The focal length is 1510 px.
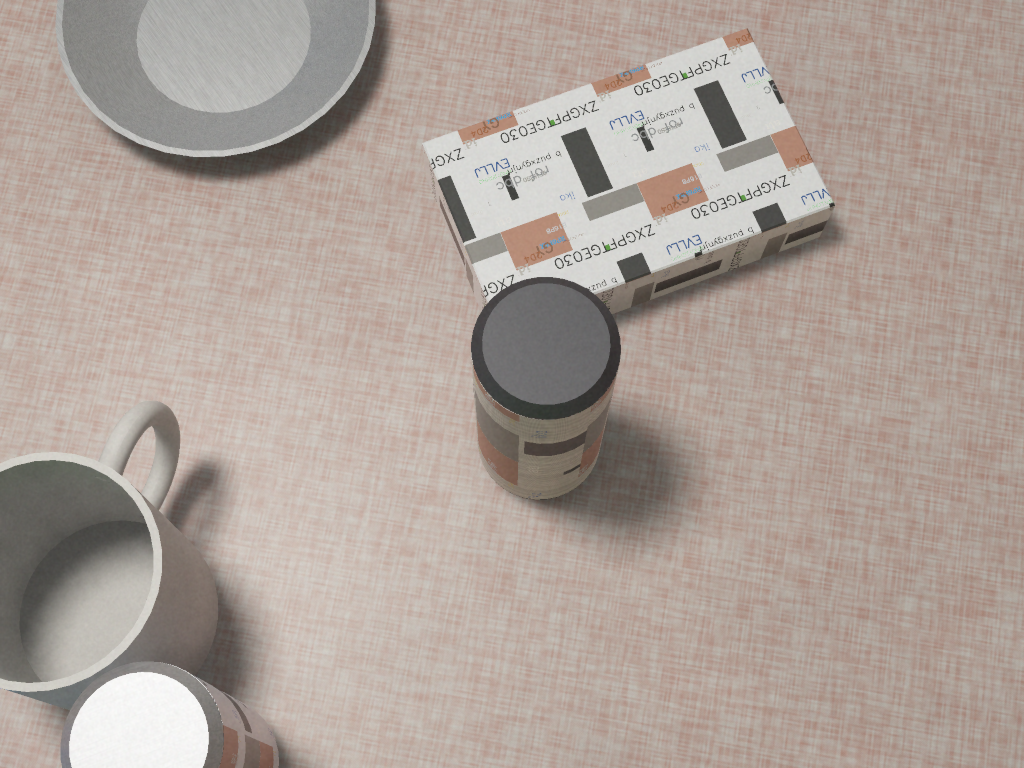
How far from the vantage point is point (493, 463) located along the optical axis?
0.62 m

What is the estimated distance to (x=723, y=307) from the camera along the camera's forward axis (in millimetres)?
674

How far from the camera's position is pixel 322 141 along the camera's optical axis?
698mm

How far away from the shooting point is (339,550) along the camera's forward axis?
0.64 m

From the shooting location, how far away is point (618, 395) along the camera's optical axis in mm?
662

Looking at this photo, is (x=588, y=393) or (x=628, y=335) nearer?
(x=588, y=393)

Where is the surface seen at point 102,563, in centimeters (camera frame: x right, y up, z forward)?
(-17.3, -7.6, 63.5)

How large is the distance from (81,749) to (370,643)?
0.16 m

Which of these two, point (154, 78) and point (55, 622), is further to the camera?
point (154, 78)

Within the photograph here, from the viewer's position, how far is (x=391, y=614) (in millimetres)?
633

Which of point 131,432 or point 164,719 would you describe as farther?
point 131,432

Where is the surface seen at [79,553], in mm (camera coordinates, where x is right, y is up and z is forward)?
(-183, -72, 636)

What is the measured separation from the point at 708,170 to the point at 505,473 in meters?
0.16

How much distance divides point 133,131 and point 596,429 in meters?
0.26

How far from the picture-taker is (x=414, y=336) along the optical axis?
0.67m

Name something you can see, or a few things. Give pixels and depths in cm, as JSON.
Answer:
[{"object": "box", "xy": [632, 180], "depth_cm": 65.2}]

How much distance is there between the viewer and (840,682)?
2.052 ft

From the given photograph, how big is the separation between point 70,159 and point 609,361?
307 mm
